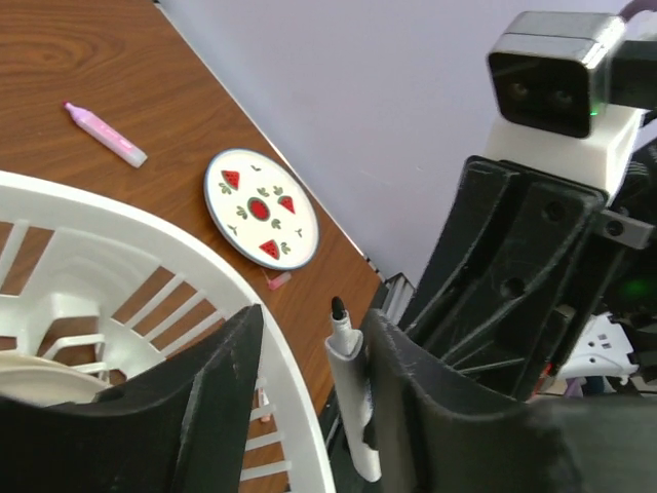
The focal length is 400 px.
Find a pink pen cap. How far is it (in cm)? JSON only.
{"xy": [83, 117], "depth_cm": 45.3}
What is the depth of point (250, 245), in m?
0.556
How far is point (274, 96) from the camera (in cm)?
74.2
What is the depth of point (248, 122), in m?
0.700
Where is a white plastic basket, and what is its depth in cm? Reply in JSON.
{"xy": [106, 247], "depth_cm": 28.9}
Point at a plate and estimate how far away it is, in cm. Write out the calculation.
Position in the image: (259, 205)
Edge pixels: (211, 160), (310, 259)
Apparent size = sqrt((310 - 211)**2 + (259 - 160)**2) = 140 px
Physical size ~ 20.4 cm
Distance from the camera = focal length * physical size / apparent size = 400 * 20.4 / 140 = 58.3 cm
